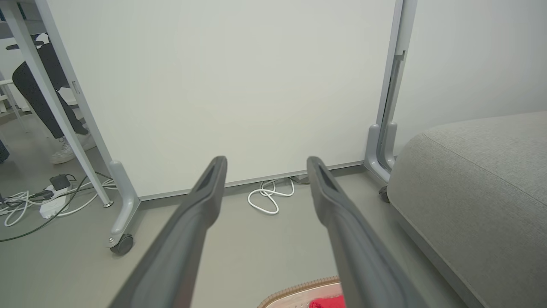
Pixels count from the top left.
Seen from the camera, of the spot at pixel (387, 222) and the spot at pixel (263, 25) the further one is the spot at pixel (387, 222).
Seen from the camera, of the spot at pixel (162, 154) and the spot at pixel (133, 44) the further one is the spot at pixel (162, 154).
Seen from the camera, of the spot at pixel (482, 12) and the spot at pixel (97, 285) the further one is the spot at pixel (482, 12).
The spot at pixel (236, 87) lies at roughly 65.9 centimetres from the camera.
